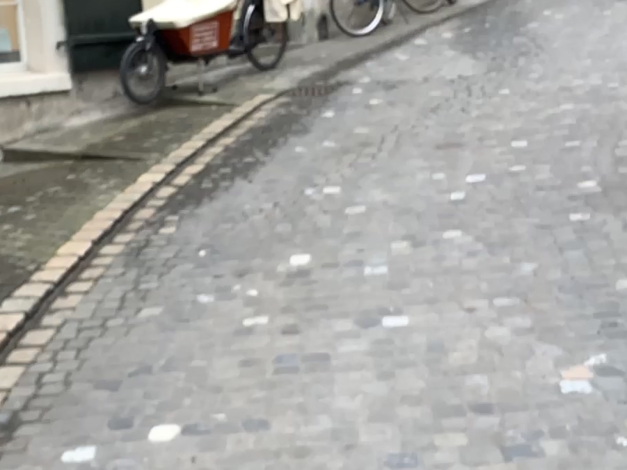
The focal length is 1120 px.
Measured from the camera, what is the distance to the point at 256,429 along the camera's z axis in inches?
138

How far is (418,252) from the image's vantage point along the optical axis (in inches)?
197

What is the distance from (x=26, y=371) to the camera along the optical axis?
4160mm

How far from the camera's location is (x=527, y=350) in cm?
387

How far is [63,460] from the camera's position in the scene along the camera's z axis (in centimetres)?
341

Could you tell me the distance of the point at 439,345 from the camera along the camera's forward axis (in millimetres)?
3991

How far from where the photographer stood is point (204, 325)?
4.45 metres
